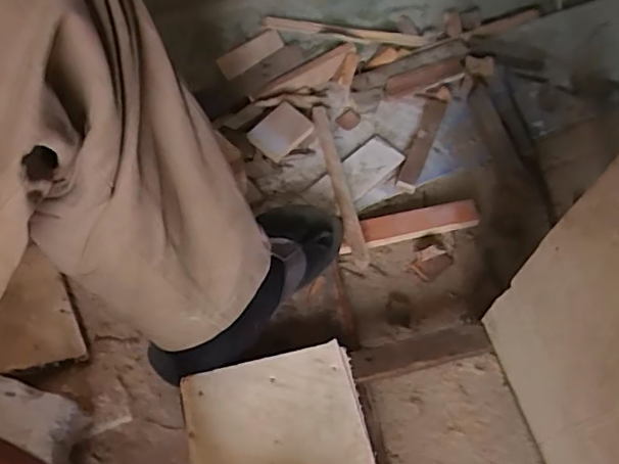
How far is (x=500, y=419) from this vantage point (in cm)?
64.4

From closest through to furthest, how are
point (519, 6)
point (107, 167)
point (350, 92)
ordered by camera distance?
1. point (107, 167)
2. point (350, 92)
3. point (519, 6)

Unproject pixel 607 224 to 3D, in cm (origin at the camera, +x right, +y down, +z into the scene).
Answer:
(21.9, -0.6, 42.2)

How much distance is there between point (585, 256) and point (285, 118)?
484mm

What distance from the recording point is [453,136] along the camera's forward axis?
2.833 ft

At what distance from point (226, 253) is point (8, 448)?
21.7 centimetres

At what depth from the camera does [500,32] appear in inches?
39.83

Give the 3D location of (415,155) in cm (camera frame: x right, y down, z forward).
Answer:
(15.3, -11.0, 82.9)

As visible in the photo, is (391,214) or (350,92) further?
(350,92)

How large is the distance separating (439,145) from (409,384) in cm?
36.5

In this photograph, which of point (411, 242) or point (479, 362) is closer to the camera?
point (479, 362)

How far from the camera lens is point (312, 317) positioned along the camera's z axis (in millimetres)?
662

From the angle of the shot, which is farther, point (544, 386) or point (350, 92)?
point (350, 92)

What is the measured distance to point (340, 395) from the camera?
1.923 feet

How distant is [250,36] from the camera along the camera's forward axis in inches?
33.83

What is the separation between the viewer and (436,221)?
767 millimetres

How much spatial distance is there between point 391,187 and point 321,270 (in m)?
0.192

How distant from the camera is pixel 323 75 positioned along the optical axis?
890 millimetres

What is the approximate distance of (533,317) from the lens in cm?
55.8

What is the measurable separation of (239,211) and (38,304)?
14.33 inches

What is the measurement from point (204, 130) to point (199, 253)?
0.107m

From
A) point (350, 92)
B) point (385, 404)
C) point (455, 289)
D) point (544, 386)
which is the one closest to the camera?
point (544, 386)

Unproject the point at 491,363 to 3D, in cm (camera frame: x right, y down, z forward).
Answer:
(21.4, 15.4, 67.2)
